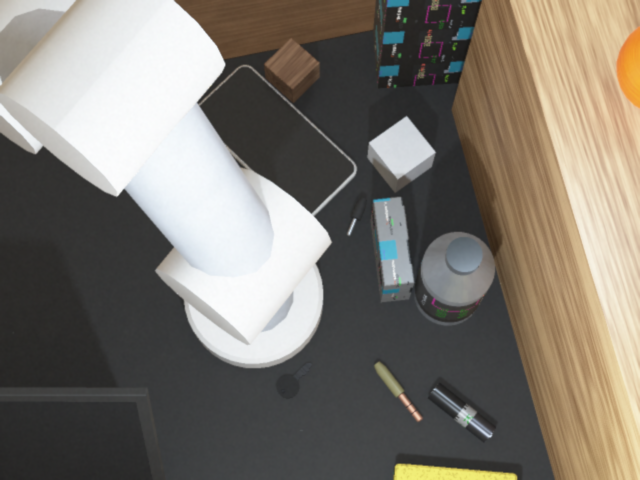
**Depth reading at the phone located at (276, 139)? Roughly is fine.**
121 cm

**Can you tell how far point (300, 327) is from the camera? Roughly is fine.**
114 cm

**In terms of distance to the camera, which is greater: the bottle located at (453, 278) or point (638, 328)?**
the bottle located at (453, 278)

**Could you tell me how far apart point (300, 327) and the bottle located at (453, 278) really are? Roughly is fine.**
16 cm

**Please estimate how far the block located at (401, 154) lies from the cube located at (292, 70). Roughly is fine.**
13 cm

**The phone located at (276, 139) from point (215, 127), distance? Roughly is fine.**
6 cm

